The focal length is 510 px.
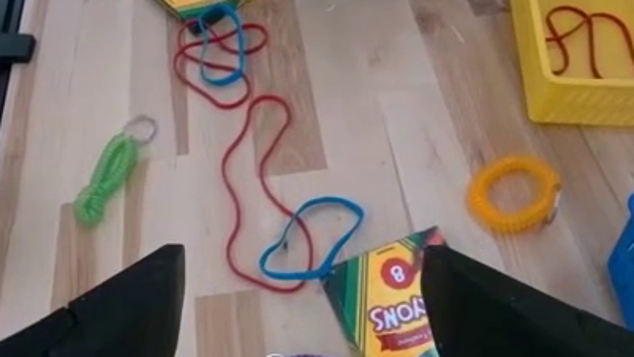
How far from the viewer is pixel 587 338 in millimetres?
70

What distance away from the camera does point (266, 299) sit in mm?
294

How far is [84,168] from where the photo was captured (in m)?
0.338

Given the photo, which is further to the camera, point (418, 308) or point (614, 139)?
point (614, 139)

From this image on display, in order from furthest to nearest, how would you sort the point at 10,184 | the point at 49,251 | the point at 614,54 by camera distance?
the point at 614,54 → the point at 10,184 → the point at 49,251

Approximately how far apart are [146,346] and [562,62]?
0.375 metres

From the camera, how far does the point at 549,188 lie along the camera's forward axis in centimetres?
32.1

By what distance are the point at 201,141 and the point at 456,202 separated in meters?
0.170

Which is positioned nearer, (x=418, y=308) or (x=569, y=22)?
(x=418, y=308)

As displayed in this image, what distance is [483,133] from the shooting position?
0.353 m

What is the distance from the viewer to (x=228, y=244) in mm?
311

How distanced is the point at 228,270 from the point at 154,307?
226mm

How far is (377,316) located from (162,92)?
22.1 centimetres

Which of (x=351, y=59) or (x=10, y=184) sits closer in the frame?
(x=10, y=184)

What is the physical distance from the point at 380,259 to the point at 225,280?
3.56 inches

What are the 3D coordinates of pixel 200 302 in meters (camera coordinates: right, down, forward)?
(-0.068, 0.072, 0.292)

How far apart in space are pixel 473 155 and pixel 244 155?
14.9cm

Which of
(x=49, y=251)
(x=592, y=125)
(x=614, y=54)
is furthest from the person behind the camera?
(x=614, y=54)

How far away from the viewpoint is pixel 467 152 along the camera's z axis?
1.131 ft

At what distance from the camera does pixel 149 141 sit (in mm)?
349

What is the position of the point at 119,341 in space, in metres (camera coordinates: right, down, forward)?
(-0.027, 0.022, 0.067)

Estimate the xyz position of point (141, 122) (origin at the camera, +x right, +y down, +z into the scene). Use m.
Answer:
(-0.127, -0.040, 0.358)

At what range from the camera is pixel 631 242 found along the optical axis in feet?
0.883
